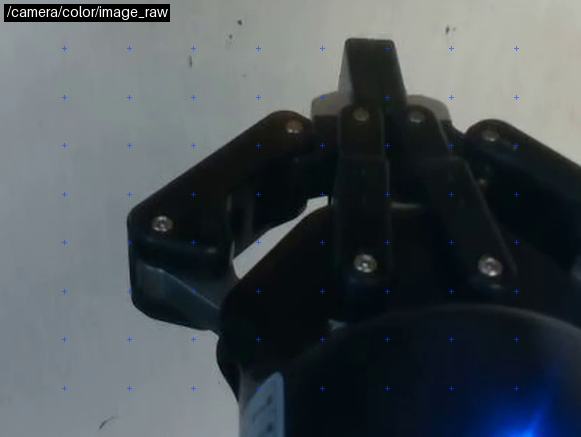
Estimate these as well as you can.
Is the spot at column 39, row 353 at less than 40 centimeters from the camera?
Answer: no
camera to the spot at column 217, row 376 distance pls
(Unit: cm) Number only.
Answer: 52.6
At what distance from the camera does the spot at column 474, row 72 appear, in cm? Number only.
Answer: 42.7
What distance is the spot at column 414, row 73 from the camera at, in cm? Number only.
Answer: 42.6
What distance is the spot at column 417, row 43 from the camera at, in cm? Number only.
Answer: 41.8
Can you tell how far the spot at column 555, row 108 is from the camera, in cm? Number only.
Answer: 43.7
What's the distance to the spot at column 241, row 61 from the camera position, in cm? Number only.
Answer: 42.2
